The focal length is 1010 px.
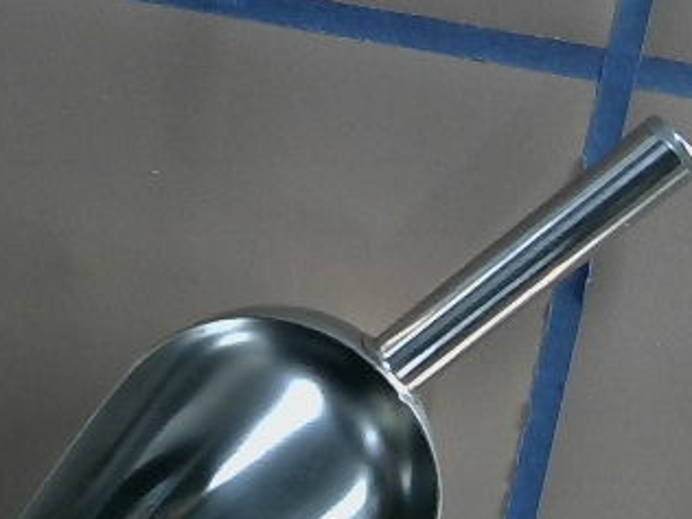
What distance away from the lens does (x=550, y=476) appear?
0.32 m

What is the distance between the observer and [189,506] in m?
0.30

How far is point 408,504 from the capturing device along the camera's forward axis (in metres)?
0.28

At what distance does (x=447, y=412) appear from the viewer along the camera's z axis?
1.058 ft

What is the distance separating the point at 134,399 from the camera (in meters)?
0.29

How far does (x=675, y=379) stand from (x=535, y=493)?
0.182 feet

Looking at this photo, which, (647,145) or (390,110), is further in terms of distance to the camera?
(390,110)

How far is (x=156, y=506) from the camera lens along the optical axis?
0.30 meters

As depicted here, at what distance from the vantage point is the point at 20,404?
0.32m

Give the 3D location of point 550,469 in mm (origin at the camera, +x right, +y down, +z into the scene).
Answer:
(64, 66, 324)

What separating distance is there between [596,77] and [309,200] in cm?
9.4

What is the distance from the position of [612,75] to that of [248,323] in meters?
0.13

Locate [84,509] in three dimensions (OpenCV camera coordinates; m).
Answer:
(-0.078, 0.075, 0.299)

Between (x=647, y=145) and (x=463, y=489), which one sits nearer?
(x=647, y=145)

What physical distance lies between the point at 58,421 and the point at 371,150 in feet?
0.44

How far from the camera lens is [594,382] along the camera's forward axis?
321 millimetres

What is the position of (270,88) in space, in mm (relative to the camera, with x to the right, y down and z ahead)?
(-23, -53, 312)

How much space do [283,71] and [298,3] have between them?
2.1 centimetres

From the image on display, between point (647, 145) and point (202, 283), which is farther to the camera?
point (202, 283)

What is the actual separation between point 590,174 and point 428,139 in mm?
63

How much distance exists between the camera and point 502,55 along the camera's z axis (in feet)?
1.02
